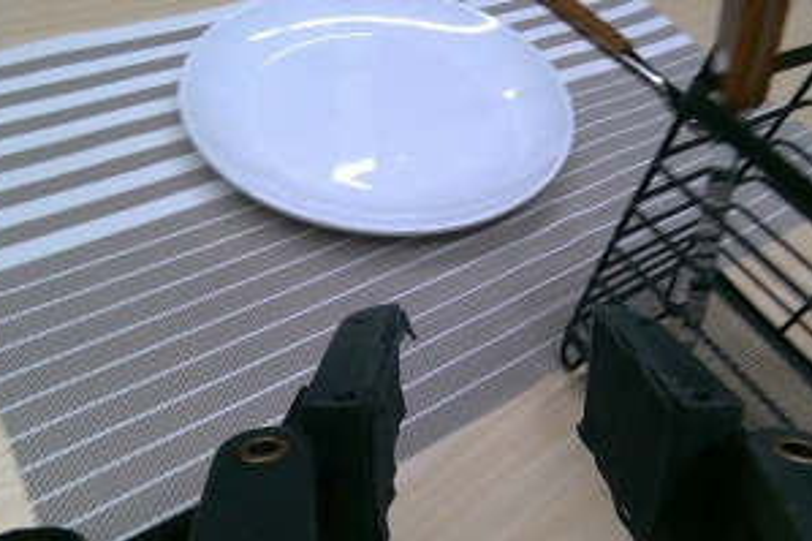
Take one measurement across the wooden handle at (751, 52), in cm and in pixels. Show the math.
Physical span ≈ 1.3 cm
Edge pixels: (717, 45), (775, 57)
Span in pixels = √((775 - 717)² + (57 - 45)²) = 59 px
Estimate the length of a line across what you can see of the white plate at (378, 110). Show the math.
Physical span ≈ 19.5 cm
Edge pixels: (183, 118), (571, 118)
Span in pixels = 571 - 183 = 388 px
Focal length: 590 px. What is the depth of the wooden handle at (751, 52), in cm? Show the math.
Distance = focal length × physical span / span in pixels = 590 × 1.3 / 59 = 13.0 cm
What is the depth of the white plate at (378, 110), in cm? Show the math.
Distance = focal length × physical span / span in pixels = 590 × 19.5 / 388 = 29.7 cm
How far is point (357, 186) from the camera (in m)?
0.28
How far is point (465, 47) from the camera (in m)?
0.35
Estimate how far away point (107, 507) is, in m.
0.19
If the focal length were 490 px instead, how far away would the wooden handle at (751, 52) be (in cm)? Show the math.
Distance = focal length × physical span / span in pixels = 490 × 1.3 / 59 = 10.8 cm
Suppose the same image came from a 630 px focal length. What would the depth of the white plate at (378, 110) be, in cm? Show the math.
Distance = focal length × physical span / span in pixels = 630 × 19.5 / 388 = 31.7 cm
